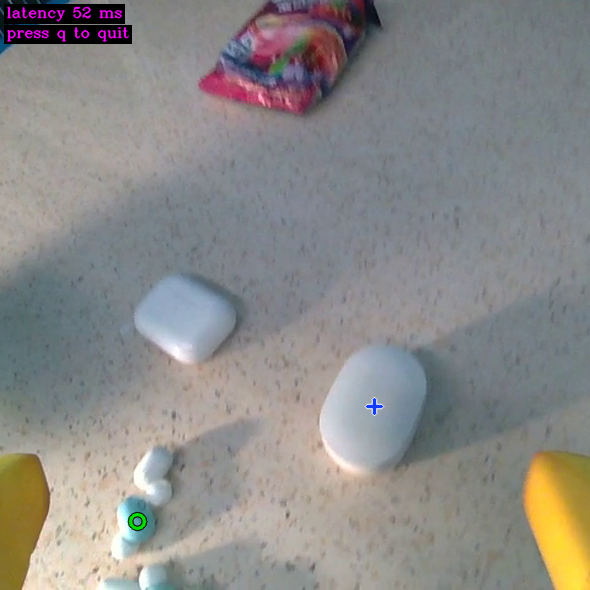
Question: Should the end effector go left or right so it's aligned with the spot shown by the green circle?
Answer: left

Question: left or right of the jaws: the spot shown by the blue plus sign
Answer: right

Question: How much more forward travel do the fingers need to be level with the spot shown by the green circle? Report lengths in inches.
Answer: 3.3

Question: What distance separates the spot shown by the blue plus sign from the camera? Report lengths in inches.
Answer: 8.3

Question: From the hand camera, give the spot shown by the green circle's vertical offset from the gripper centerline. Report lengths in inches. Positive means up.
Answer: -4.6

